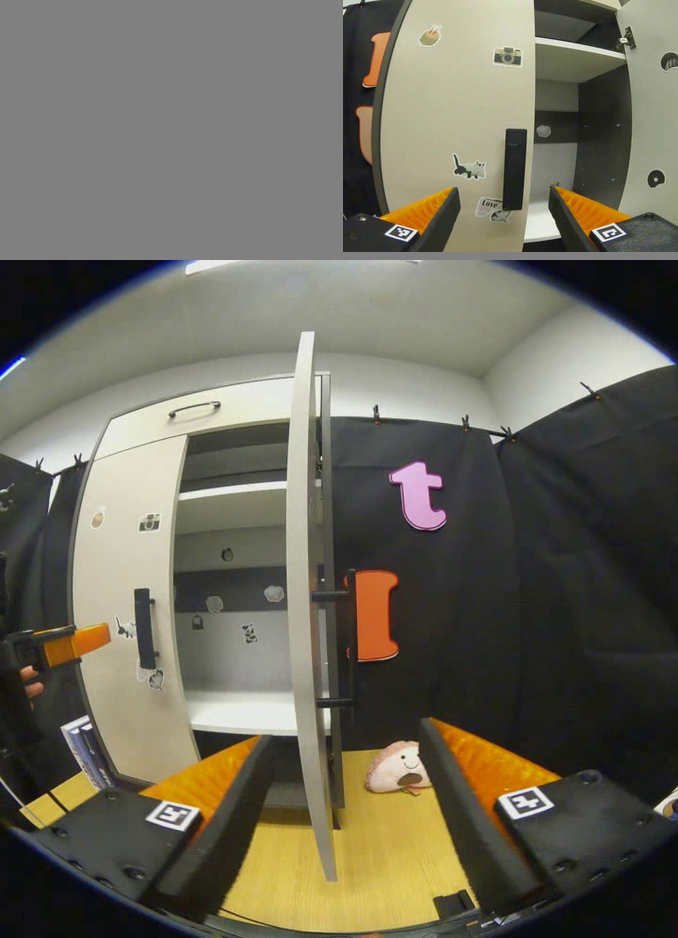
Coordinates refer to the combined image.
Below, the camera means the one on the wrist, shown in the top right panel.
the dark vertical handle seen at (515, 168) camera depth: 256 mm
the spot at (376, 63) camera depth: 630 mm
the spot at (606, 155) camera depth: 468 mm
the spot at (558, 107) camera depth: 601 mm
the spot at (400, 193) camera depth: 263 mm
